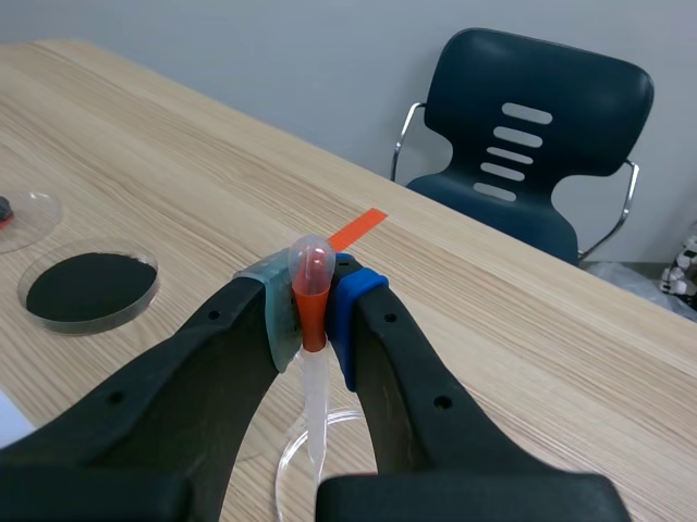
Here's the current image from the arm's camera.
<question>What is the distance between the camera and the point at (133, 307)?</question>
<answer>About 28.9 centimeters.</answer>
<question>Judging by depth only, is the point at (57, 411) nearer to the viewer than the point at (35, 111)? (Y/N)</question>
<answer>Y.</answer>
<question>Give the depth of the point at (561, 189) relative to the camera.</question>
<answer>About 116.6 centimeters.</answer>
